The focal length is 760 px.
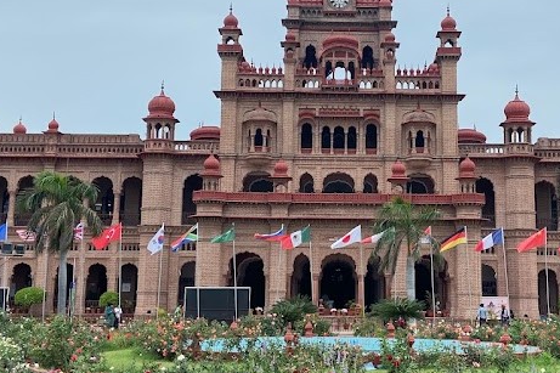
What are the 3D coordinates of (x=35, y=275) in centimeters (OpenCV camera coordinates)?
(-1249, 455, 3986)

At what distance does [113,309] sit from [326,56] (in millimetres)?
18007

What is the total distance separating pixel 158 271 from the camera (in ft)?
127

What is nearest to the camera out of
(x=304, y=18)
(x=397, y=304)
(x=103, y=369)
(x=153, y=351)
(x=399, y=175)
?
(x=103, y=369)

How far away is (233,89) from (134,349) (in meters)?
20.9

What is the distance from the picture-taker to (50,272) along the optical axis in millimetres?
40484

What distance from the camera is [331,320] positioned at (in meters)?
27.9

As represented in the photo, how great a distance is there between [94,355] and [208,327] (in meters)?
4.43

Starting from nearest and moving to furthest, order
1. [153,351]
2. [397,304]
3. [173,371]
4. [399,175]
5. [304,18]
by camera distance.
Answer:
1. [173,371]
2. [153,351]
3. [397,304]
4. [399,175]
5. [304,18]

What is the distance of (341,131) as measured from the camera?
40.0 metres

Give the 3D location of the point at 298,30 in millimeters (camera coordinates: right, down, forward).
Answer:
(1050, -8874, 43575)

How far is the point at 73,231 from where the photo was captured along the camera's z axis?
3026cm

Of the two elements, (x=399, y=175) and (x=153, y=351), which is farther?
(x=399, y=175)

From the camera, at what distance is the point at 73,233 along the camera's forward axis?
30.5 m

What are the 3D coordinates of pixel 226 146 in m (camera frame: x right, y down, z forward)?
(-2.71, -2.04, 39.09)

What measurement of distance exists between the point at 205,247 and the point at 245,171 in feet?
18.8

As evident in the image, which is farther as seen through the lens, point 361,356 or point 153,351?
point 153,351

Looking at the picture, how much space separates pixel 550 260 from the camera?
1523 inches

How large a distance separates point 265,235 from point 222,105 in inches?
348

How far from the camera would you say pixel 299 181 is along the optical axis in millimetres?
39224

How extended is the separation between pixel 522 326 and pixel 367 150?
17850 millimetres

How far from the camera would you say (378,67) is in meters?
41.2

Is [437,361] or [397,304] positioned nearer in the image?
[437,361]
